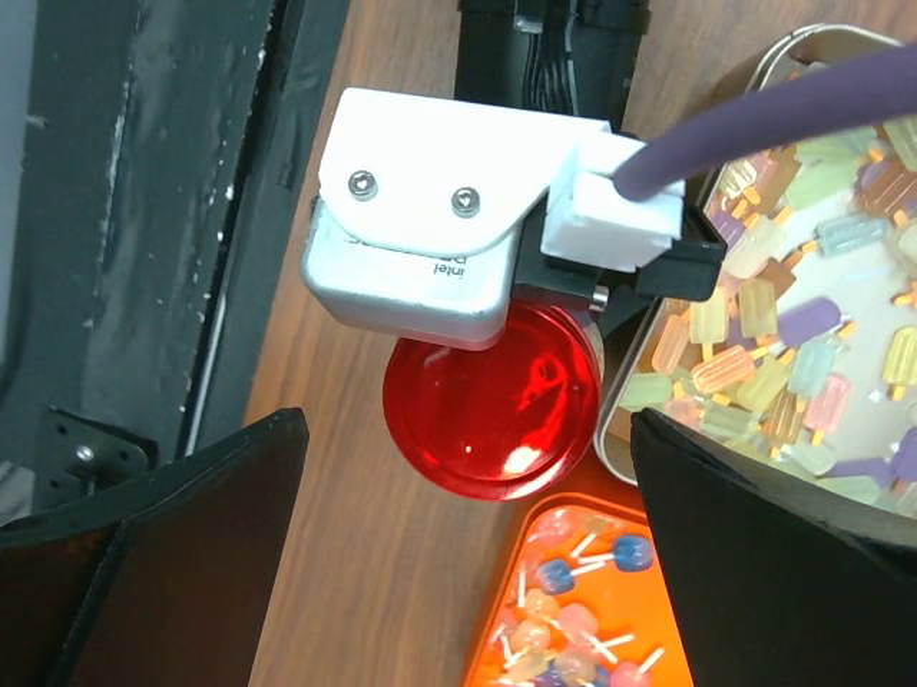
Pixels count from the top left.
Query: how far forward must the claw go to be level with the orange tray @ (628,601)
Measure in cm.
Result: about 1.4 cm
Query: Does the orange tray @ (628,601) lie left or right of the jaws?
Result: right
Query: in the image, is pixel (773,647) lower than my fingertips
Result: yes
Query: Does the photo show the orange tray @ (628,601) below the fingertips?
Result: yes
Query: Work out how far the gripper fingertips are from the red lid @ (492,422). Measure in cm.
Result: about 1.1 cm
